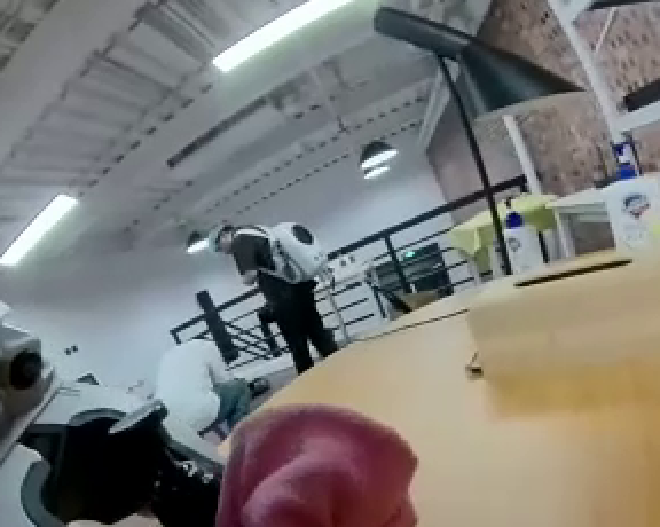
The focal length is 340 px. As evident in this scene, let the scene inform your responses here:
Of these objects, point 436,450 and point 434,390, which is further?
point 434,390

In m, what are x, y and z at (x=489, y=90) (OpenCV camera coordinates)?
(0.198, -0.225, 0.430)

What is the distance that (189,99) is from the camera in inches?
128.51

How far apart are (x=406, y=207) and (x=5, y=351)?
538.7cm

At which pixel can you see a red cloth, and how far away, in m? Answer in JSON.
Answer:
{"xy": [303, 475], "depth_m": 0.082}

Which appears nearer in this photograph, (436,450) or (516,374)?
(436,450)

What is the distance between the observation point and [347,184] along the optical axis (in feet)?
17.686

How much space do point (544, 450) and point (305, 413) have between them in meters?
0.215

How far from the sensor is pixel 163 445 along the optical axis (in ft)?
0.416

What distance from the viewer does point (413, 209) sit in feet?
17.246

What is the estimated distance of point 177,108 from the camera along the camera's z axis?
10.814 feet

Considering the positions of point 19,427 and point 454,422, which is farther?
point 454,422

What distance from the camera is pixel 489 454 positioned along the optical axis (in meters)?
0.226

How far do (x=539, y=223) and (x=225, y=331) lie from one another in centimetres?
342.0

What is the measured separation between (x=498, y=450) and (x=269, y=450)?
21.9 centimetres

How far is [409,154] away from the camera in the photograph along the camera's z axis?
5583 mm

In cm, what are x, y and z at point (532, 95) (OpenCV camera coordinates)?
(22.7, -20.1, 37.7)

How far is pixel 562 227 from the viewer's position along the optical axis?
186.0 centimetres
